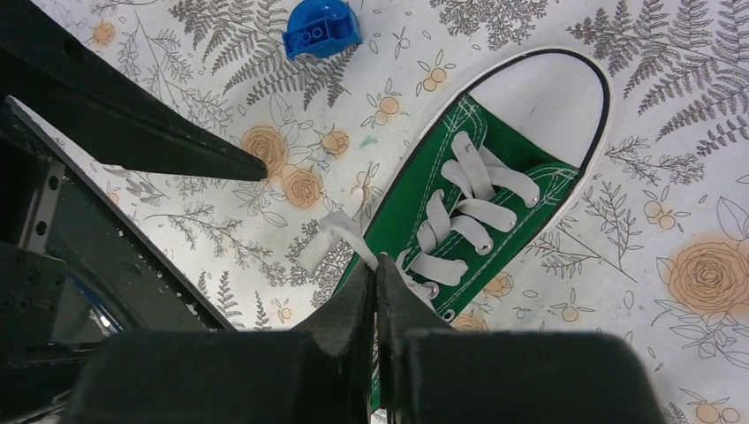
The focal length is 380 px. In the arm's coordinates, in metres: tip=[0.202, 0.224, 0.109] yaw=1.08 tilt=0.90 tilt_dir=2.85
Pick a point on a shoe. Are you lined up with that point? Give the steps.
Shoe: at (485, 185)
Going straight down, the gripper lands at: (402, 250)
Error right in the picture ≈ 0.042 m
Error up in the picture ≈ 0.034 m
Picture right, in the arm's axes = (cos(yaw), sin(yaw)) = (cos(1.08), sin(1.08)) = (0.471, 0.882)
Picture up, in the arm's axes = (-sin(yaw), cos(yaw)) = (-0.882, 0.471)
Move = error right × picture right + error up × picture up = 0.042 × (0.471, 0.882) + 0.034 × (-0.882, 0.471) = (-0.010, 0.053) m
New position = tip + move = (0.202, 0.224) + (-0.010, 0.053) = (0.192, 0.277) m
Length of the move = √((-0.010)² + 0.053²) = 0.054 m
Lined up (within 0.02 m)? 0.054 ≥ 0.02, so no
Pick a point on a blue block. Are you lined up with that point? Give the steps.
Blue block: at (321, 33)
Going straight down, the gripper lands at: (402, 250)
Error right in the picture ≈ -0.058 m
Error up in the picture ≈ 0.137 m
Picture right, in the arm's axes = (cos(yaw), sin(yaw)) = (cos(1.08), sin(1.08)) = (0.471, 0.882)
Picture up, in the arm's axes = (-sin(yaw), cos(yaw)) = (-0.882, 0.471)
Move = error right × picture right + error up × picture up = -0.058 × (0.471, 0.882) + 0.137 × (-0.882, 0.471) = (-0.148, 0.013) m
New position = tip + move = (0.202, 0.224) + (-0.148, 0.013) = (0.054, 0.237) m
Length of the move = √((-0.148)² + 0.013²) = 0.149 m
Lined up (within 0.02 m)? 0.149 ≥ 0.02, so no
